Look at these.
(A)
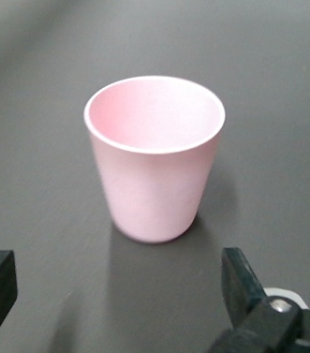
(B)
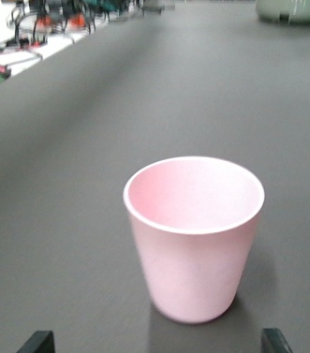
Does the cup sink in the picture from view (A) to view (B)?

yes

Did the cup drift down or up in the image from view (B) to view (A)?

up

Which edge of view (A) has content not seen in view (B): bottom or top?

bottom

